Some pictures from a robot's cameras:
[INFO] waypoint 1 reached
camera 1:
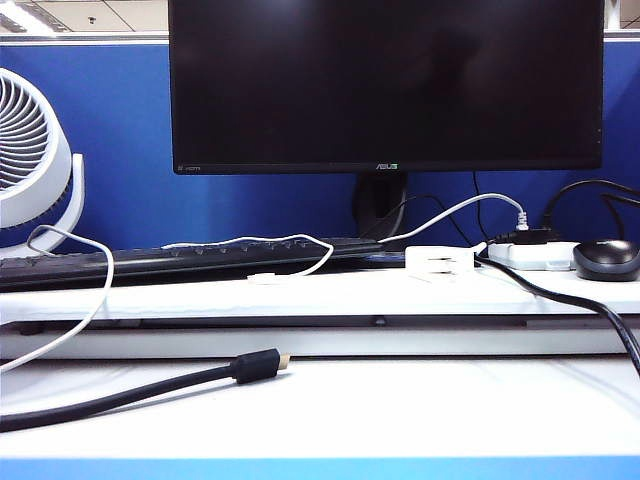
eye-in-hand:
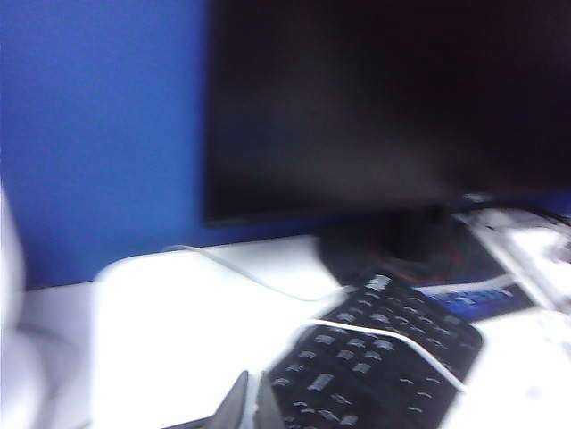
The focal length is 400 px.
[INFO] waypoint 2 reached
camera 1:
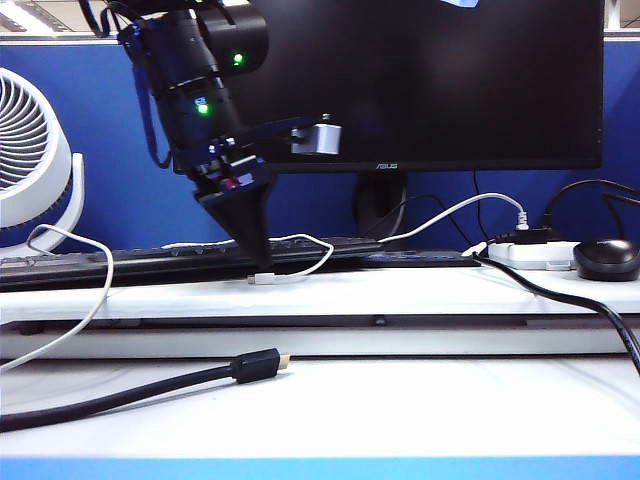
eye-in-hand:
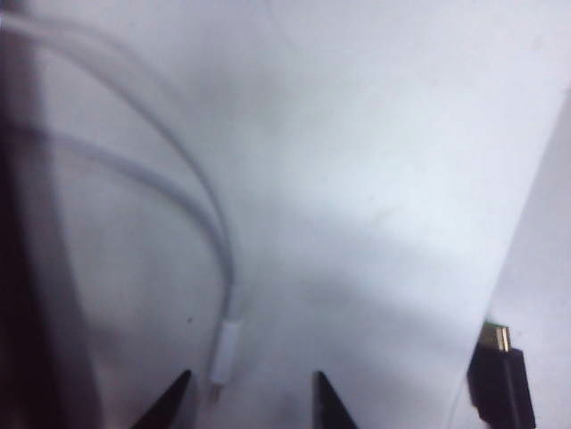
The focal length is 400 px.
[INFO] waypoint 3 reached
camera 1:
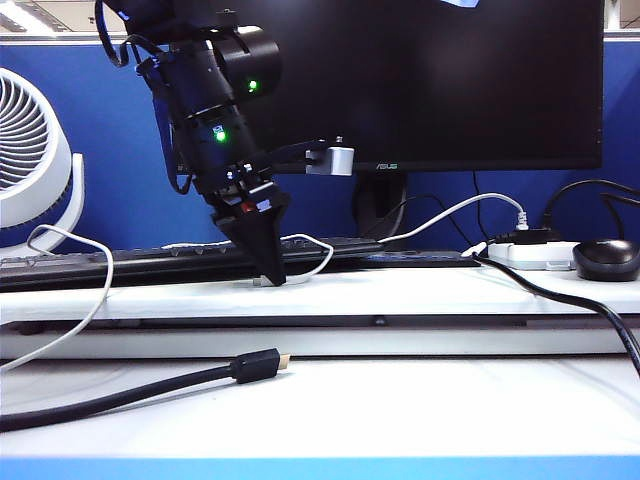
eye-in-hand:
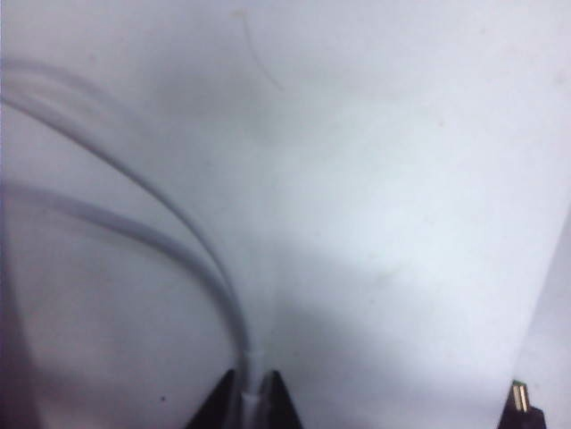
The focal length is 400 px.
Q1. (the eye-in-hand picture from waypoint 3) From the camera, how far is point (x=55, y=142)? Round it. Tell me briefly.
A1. The photo places point (x=55, y=142) at a depth of 11 cm.

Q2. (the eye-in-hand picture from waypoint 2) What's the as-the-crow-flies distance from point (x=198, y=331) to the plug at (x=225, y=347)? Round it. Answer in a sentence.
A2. Between point (x=198, y=331) and the plug at (x=225, y=347), the distance is 1 cm.

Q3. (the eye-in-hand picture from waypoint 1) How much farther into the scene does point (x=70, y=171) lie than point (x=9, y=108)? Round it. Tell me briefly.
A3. The range offset of point (x=70, y=171) beyond point (x=9, y=108) is 6 cm.

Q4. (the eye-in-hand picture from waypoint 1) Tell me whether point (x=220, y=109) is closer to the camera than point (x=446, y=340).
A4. yes

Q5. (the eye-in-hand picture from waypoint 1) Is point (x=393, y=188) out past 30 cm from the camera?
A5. yes

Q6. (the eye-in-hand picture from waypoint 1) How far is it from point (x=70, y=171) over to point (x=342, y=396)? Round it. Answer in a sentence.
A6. A string stretched from point (x=70, y=171) to point (x=342, y=396) would measure 35 cm.

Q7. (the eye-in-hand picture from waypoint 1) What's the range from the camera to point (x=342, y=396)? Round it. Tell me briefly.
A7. The camera is separated from point (x=342, y=396) by 36 cm.

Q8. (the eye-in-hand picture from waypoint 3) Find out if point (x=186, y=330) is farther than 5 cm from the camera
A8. yes

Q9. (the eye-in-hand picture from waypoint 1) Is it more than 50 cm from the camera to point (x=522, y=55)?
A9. no

